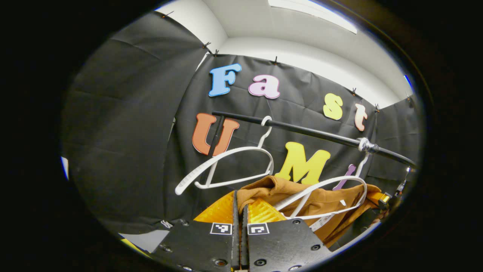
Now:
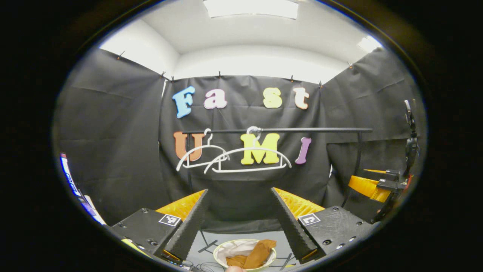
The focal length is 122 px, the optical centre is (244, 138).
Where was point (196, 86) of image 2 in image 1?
[243, 65]
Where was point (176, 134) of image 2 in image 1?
[201, 115]
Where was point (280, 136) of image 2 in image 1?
[331, 156]
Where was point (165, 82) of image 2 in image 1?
[206, 54]
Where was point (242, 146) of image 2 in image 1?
[284, 155]
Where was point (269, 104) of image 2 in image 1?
[329, 113]
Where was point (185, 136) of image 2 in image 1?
[212, 120]
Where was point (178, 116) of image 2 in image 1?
[210, 94]
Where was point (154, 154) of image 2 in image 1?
[163, 134]
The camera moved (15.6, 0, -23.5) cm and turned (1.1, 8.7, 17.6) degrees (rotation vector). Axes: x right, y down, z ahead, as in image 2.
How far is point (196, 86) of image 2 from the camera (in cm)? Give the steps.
Same point in image 1: (243, 65)
Lens distortion: too large to triangulate
Depth by eye ≈ 96.7 cm
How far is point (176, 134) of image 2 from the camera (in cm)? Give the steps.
Same point in image 1: (201, 115)
Lens distortion: too large to triangulate
Depth by eye ≈ 88.6 cm
